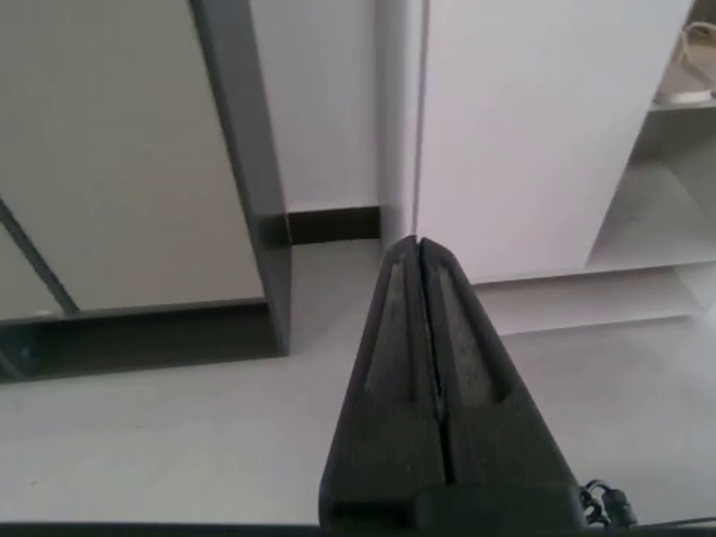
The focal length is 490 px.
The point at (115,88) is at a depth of 49.7 cm.
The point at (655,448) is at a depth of 71.3 cm.
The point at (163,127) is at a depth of 52.9 cm.
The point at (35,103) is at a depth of 50.2 cm.
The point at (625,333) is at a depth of 86.1 cm.
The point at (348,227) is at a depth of 104.5 cm.
